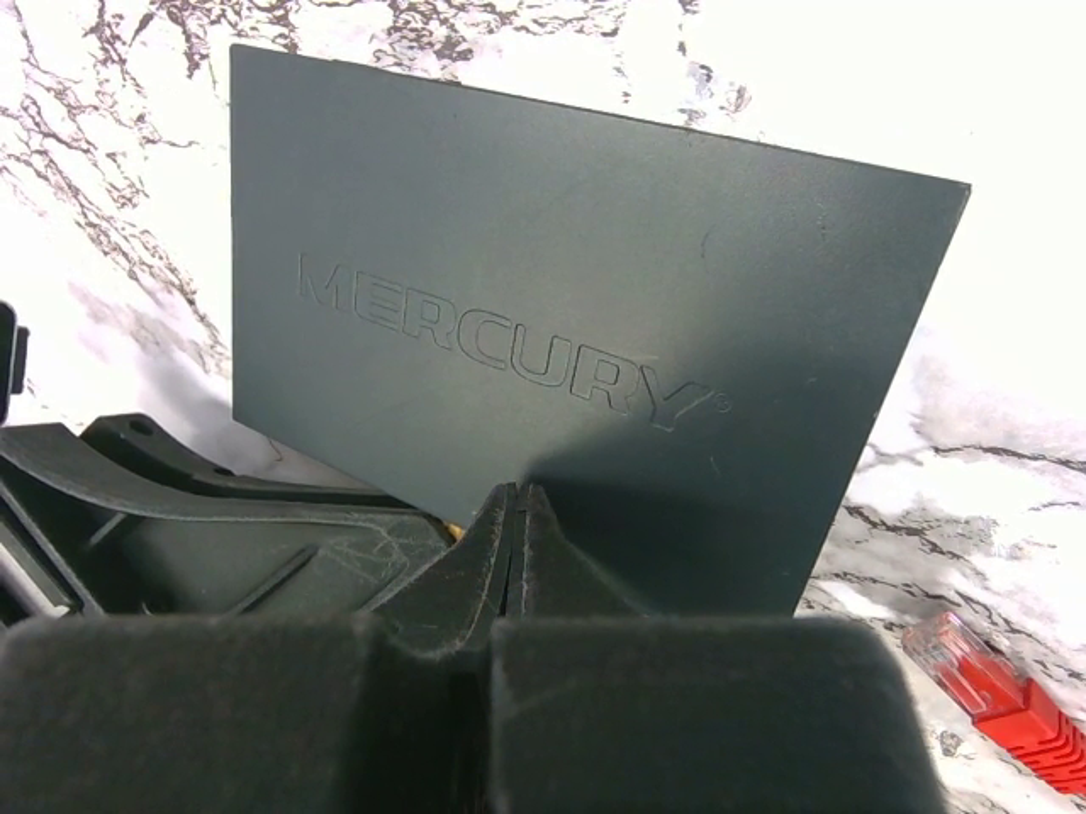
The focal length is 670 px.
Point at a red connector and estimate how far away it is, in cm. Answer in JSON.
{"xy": [1005, 702], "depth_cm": 13.1}
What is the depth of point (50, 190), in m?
0.24
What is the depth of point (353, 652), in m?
0.04
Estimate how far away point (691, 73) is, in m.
0.13
